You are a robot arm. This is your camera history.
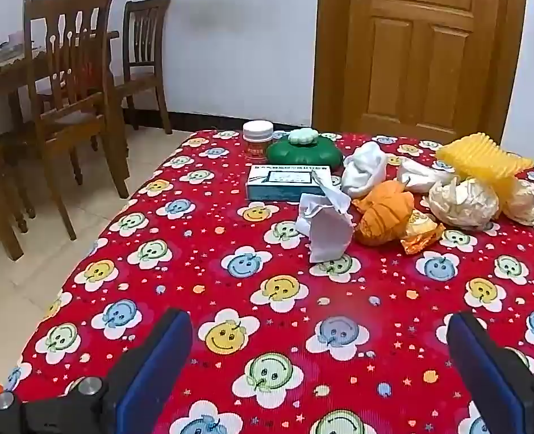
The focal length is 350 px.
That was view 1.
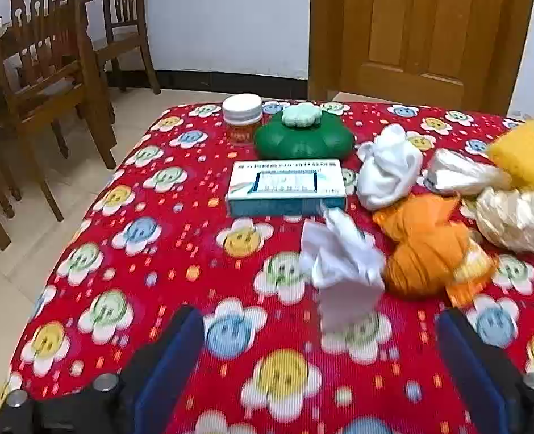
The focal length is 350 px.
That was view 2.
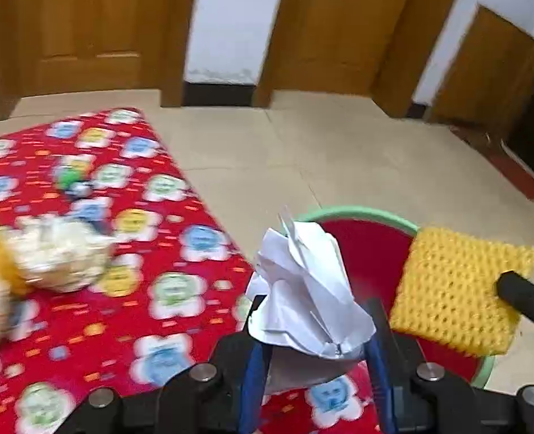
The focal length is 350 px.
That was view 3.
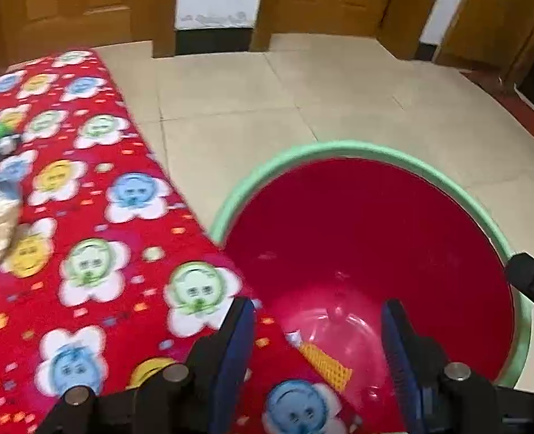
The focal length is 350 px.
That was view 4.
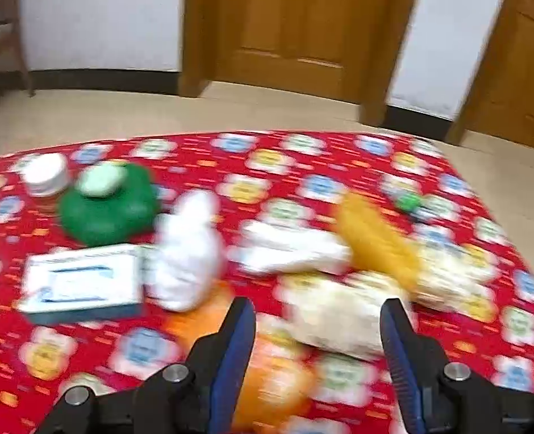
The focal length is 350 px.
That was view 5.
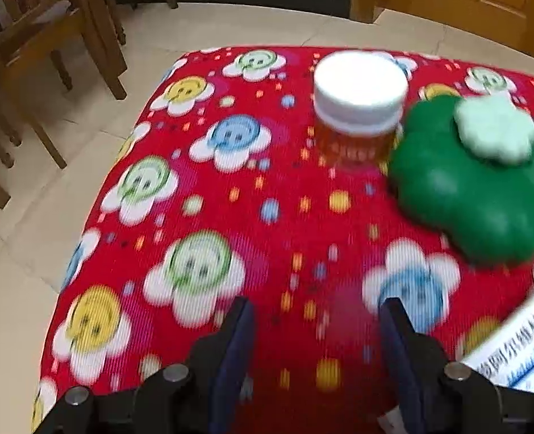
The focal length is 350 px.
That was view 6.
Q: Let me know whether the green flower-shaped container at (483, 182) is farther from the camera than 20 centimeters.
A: nope
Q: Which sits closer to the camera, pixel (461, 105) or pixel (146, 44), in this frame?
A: pixel (461, 105)
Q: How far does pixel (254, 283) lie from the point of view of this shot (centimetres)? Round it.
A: 13 centimeters
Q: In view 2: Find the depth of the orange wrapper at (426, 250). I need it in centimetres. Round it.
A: 18 centimeters
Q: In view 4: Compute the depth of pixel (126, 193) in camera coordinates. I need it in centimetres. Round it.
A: 19 centimeters
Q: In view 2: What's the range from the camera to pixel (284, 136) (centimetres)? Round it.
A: 31 centimeters
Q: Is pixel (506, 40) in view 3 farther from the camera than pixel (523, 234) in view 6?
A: yep
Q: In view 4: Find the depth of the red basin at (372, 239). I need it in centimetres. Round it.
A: 36 centimeters
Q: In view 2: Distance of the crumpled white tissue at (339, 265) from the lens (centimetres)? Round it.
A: 16 centimeters
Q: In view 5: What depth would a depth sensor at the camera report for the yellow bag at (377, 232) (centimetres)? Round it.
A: 22 centimeters
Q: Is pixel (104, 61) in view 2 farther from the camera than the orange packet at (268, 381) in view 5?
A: yep
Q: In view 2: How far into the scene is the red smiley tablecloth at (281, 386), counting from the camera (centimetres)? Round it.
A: 17 centimeters
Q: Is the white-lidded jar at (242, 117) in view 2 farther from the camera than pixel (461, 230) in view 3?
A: nope
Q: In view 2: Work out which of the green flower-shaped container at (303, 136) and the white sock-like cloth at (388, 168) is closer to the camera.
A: the white sock-like cloth
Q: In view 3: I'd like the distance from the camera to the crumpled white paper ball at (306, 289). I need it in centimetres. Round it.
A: 9 centimeters
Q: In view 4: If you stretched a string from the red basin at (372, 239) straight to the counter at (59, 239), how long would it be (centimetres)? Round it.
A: 30 centimeters
